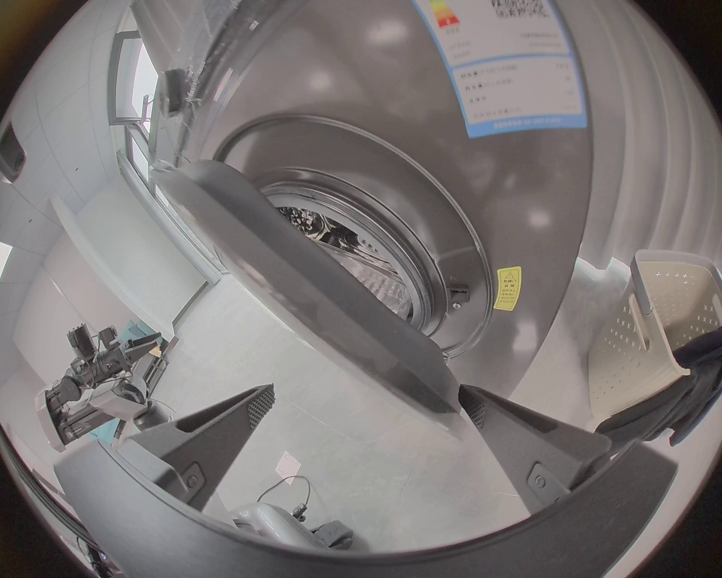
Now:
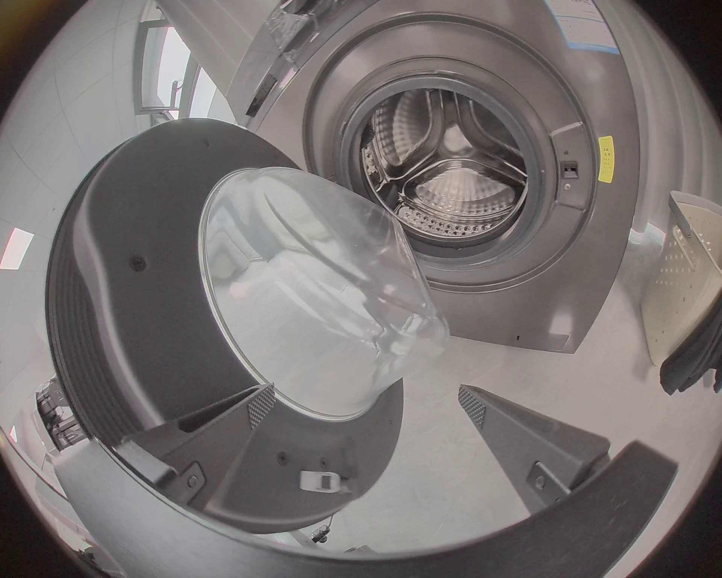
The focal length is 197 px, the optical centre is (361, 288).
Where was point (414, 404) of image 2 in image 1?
[353, 441]
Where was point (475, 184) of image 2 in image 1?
hidden
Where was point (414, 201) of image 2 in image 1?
[354, 251]
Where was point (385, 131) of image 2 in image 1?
hidden
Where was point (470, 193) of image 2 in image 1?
hidden
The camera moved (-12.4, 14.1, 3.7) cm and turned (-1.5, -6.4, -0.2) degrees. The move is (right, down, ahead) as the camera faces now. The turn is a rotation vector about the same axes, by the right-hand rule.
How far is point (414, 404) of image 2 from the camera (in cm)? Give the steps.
In image 1: (353, 441)
Lens distortion: too large to triangulate
Depth ≈ 50.8 cm
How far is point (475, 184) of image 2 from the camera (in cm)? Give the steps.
In image 1: hidden, so can't triangulate
Depth ≈ 46.2 cm
